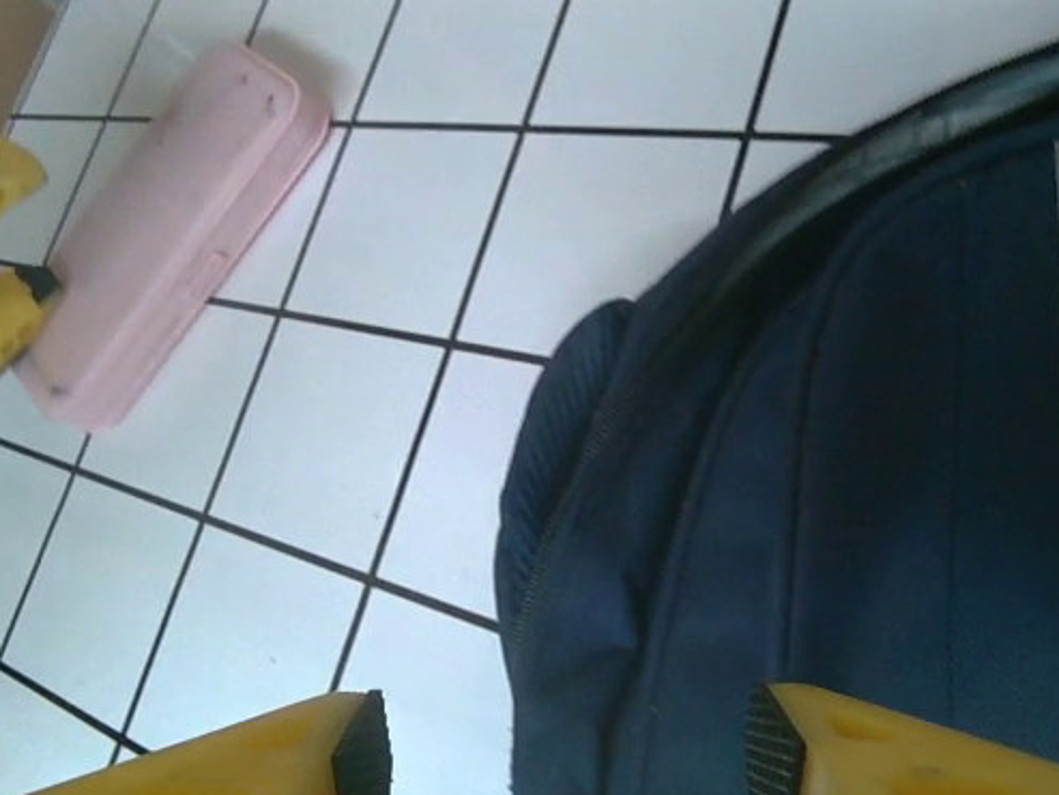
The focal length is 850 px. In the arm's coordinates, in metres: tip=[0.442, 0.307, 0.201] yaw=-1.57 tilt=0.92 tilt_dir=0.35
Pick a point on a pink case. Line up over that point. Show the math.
Pink case: at (177, 213)
Spot straight below the gripper: (824, 747)
Error right in the image ≈ -0.270 m
Error up in the image ≈ 0.249 m
Image right, in the arm's axes = (cos(yaw), sin(yaw)) = (cos(-1.57), sin(-1.57)) = (0.001, -1.000)
Image up, in the arm's axes = (-sin(yaw), cos(yaw)) = (1.000, 0.001)
Move = error right × image right + error up × image up = -0.270 × (0.001, -1.000) + 0.249 × (1.000, 0.001) = (0.249, 0.270) m
Goal = tip + move = (0.442, 0.307) + (0.249, 0.270) = (0.691, 0.577) m
Distance to move = √(0.249² + 0.270²) = 0.367 m
Lined up to begin with (within 0.02 m)? 0.367 ≥ 0.02, so no
